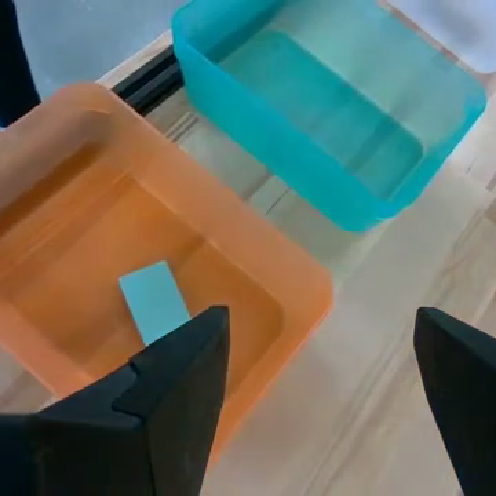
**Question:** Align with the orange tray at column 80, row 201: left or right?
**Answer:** left

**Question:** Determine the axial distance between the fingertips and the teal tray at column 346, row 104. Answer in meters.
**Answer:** about 0.278m

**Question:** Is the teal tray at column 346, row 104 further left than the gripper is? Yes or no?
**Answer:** no

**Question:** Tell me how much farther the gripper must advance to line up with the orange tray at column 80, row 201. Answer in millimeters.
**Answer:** about 183mm

